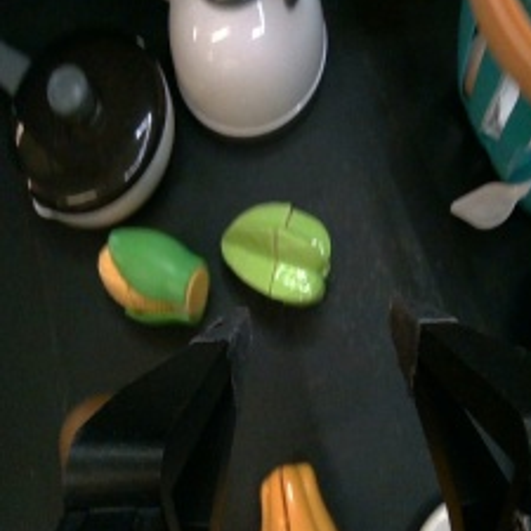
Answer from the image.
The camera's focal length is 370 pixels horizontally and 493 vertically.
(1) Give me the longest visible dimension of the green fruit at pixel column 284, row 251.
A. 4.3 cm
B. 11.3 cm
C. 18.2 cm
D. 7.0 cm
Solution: D.
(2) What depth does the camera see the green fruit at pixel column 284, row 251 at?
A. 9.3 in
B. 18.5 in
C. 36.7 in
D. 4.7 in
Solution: A.
